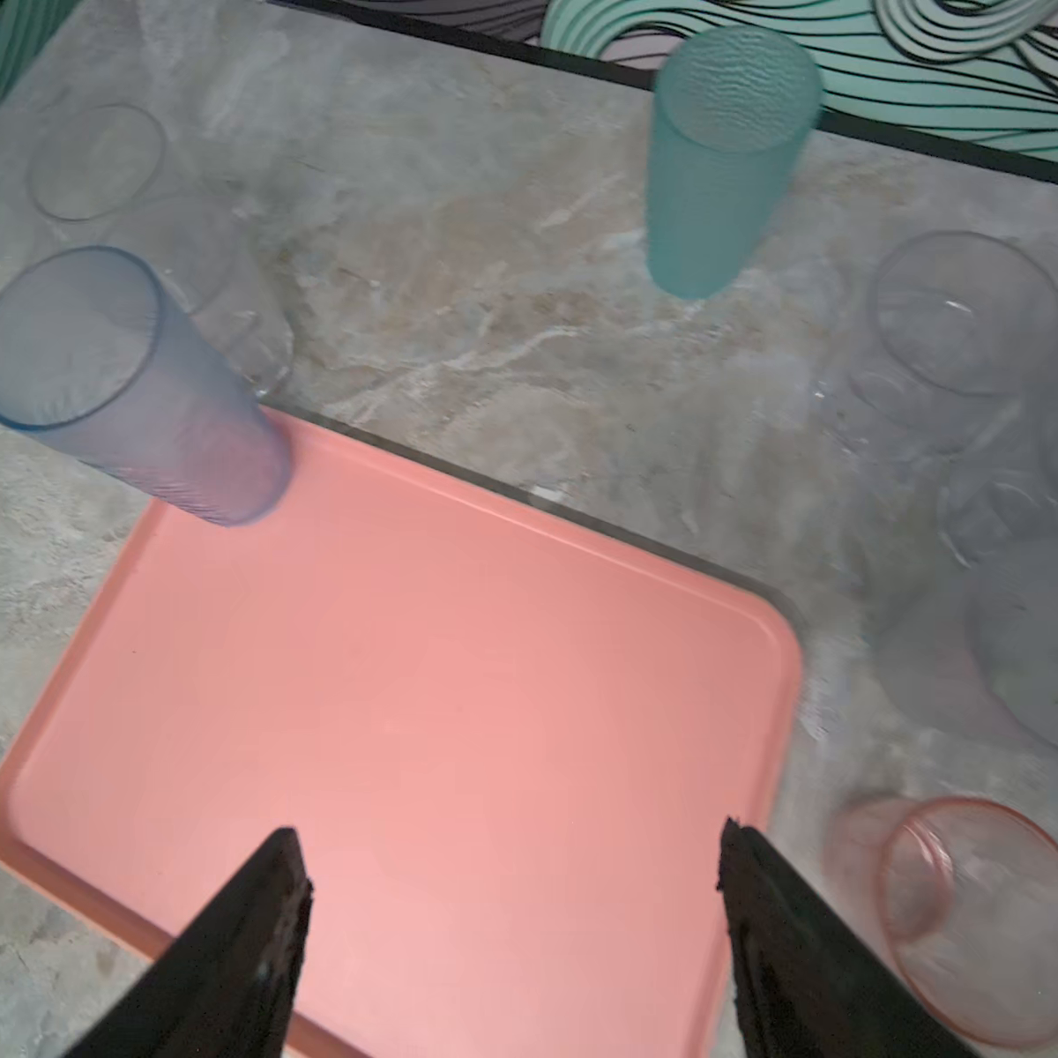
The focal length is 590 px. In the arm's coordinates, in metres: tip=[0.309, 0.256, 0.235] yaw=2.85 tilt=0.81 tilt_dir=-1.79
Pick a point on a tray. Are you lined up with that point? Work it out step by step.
Tray: at (410, 670)
Spot straight below the gripper: (529, 785)
Error right in the picture ≈ -0.065 m
Error up in the picture ≈ 0.054 m
Picture right, in the arm's axes = (cos(yaw), sin(yaw)) = (cos(2.85), sin(2.85)) = (-0.958, 0.287)
Picture up, in the arm's axes = (-sin(yaw), cos(yaw)) = (-0.287, -0.958)
Move = error right × picture right + error up × picture up = -0.065 × (-0.958, 0.287) + 0.054 × (-0.287, -0.958) = (0.047, -0.070) m
Target = tip + move = (0.309, 0.256) + (0.047, -0.070) = (0.356, 0.186) m
Length of the move = √(0.047² + (-0.070)²) = 0.084 m
Lined up (within 0.02 m)? 0.084 ≥ 0.02, so no
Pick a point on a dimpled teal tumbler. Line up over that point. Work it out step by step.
Dimpled teal tumbler: at (740, 90)
Spot straight below the gripper: (529, 785)
Error right in the picture ≈ 0.111 m
Error up in the picture ≈ 0.310 m
Picture right, in the arm's axes = (cos(yaw), sin(yaw)) = (cos(2.85), sin(2.85)) = (-0.958, 0.287)
Picture up, in the arm's axes = (-sin(yaw), cos(yaw)) = (-0.287, -0.958)
Move = error right × picture right + error up × picture up = 0.111 × (-0.958, 0.287) + 0.310 × (-0.287, -0.958) = (-0.195, -0.265) m
Target = tip + move = (0.309, 0.256) + (-0.195, -0.265) = (0.114, -0.009) m
Length of the move = √((-0.195)² + (-0.265)²) = 0.329 m
Lined up already (within 0.02 m)? 0.329 ≥ 0.02, so no
